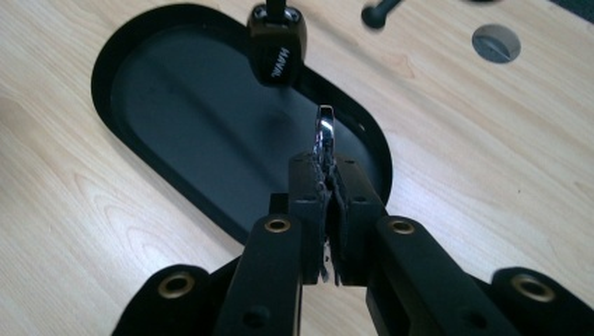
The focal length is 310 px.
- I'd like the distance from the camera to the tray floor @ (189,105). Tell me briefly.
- Its depth is about 0.296 m.
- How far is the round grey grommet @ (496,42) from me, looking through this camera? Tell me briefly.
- Looks like 0.324 m.
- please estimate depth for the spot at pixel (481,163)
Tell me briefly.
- I'd estimate 0.279 m.
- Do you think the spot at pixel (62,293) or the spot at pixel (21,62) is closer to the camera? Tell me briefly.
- The closer one is the spot at pixel (62,293).
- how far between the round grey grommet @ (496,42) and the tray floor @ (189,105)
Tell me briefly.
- The distance is about 0.328 m.
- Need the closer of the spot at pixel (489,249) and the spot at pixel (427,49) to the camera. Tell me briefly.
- The spot at pixel (489,249), by the look of it.
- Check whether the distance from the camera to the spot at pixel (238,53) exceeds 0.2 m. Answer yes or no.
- Yes
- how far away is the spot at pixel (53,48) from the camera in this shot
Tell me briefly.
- It's roughly 0.319 m from the lens.
